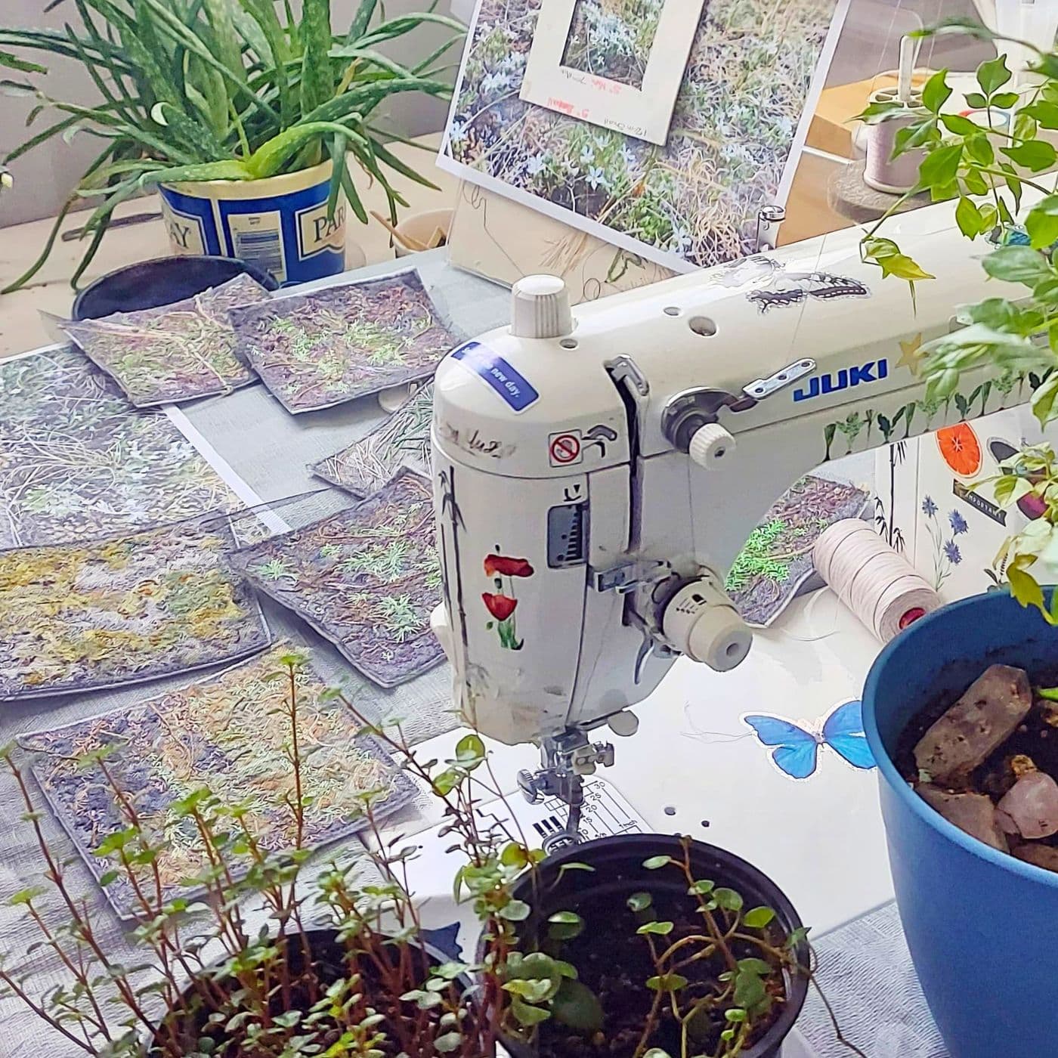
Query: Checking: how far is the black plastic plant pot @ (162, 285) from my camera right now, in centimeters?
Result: 145.4 cm.
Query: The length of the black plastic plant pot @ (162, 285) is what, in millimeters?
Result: 140 mm.
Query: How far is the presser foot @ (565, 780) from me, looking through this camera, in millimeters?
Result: 927 mm.
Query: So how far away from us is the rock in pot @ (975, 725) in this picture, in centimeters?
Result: 89.3 cm.
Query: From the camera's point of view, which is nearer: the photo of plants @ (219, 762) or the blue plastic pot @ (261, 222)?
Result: The photo of plants.
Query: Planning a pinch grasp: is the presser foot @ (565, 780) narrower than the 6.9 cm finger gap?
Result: Yes.
